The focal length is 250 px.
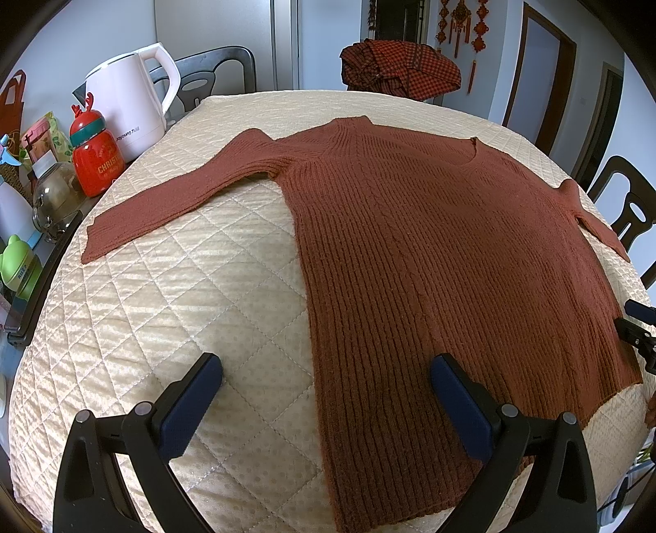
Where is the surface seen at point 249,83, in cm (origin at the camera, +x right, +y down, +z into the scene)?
(-21.6, -59.7, 56.8)

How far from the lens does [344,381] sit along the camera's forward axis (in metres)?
0.10

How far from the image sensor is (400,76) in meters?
0.66

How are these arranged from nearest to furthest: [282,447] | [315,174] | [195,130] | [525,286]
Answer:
[282,447], [525,286], [315,174], [195,130]

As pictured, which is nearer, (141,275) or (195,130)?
(141,275)

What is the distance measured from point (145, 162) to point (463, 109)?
2774 mm

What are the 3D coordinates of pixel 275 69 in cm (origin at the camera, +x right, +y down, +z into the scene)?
(-18.7, -85.2, 74.3)

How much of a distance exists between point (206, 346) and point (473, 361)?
137 millimetres

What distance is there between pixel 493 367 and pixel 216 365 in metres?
0.14

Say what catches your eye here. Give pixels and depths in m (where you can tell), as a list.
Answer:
- glass jar [53,197]
- red checked cloth [402,69]
- rust-brown ribbed knit sweater [430,254]: 0.148 m
- green bottle [20,266]
- quilted cream table cover [172,311]: 0.130 m
- white kettle [127,102]

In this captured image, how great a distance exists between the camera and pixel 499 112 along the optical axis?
57.40 inches

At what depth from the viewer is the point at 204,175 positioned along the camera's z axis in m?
0.20

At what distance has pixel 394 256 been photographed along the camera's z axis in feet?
0.48

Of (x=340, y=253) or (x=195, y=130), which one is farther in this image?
(x=195, y=130)

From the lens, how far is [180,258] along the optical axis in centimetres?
15.4

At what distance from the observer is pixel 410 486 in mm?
74

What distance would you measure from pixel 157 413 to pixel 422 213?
0.19 meters

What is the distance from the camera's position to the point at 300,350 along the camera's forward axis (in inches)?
4.70
